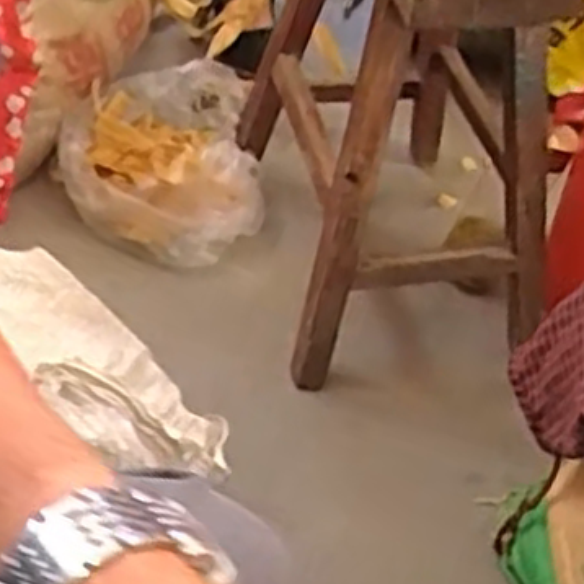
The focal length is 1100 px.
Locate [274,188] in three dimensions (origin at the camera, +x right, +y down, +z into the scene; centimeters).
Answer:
(-2.0, -12.3, 130.6)

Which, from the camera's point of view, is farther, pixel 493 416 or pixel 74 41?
pixel 74 41

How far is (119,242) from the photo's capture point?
4.008 feet

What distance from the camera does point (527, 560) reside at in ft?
3.09

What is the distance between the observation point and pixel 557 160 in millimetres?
1102

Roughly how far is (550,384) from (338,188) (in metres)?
0.29

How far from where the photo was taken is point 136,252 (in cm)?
121.2

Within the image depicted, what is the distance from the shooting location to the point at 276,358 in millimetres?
1166

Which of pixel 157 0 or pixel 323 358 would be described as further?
pixel 157 0

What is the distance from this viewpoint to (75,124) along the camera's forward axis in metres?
1.25

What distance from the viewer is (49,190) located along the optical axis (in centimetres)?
126.7

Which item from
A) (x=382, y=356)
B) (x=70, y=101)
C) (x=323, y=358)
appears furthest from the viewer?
(x=70, y=101)

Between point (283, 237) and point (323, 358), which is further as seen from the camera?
point (283, 237)

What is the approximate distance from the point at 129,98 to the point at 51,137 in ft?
0.37

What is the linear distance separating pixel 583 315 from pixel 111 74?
72.2 centimetres

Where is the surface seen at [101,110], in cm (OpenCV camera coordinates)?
(-22.4, -21.4, 128.9)

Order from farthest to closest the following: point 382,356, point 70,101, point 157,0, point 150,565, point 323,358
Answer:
1. point 157,0
2. point 70,101
3. point 382,356
4. point 323,358
5. point 150,565

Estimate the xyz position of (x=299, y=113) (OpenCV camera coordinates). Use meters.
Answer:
(0.007, -0.181, 1.118)

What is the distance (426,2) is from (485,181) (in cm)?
55.3

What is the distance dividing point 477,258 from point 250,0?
0.60 meters

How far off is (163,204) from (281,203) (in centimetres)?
16.0

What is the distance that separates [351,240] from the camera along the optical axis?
1.01 m

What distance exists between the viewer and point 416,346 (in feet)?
3.84
